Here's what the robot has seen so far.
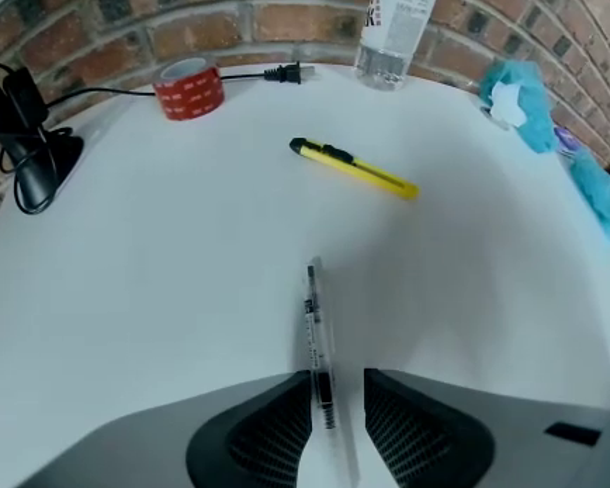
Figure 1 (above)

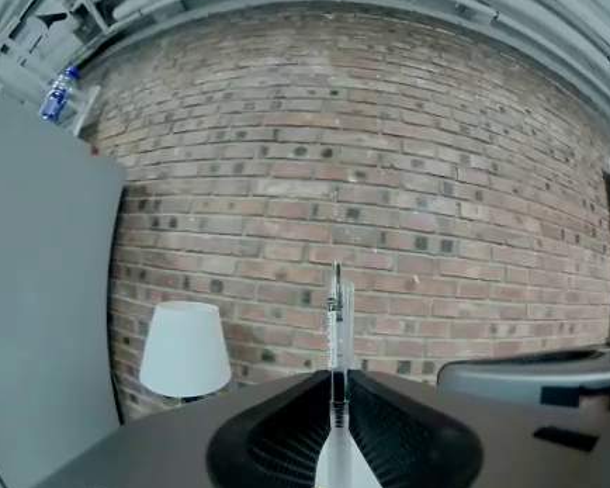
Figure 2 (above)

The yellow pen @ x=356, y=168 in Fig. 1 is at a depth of 15 cm.
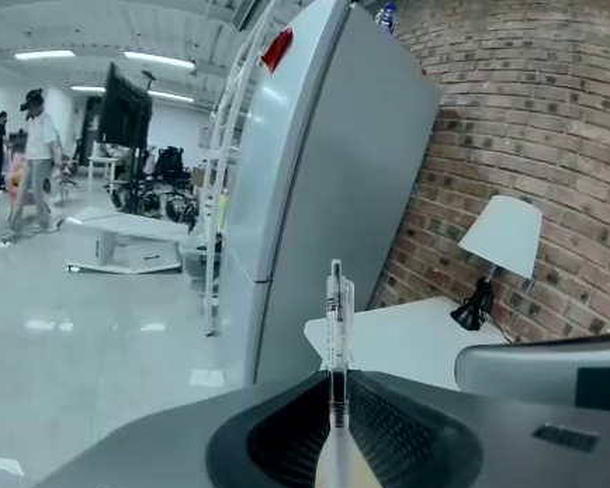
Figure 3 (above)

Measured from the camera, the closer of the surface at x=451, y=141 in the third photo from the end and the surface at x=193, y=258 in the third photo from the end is the surface at x=193, y=258 in the third photo from the end.
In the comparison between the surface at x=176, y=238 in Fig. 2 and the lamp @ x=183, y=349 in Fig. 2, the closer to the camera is the lamp @ x=183, y=349 in Fig. 2.
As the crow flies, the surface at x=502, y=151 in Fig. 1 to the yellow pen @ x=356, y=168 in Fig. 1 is 23 cm.
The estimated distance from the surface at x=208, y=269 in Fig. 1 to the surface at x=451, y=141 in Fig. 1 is 25 cm.
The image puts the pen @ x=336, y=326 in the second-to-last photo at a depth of 11 cm.
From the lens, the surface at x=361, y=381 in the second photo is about 9 cm away.
